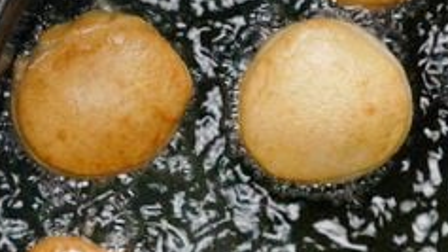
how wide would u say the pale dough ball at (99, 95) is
It measures about 6.1cm.
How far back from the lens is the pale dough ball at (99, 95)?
Close to 67.1cm.
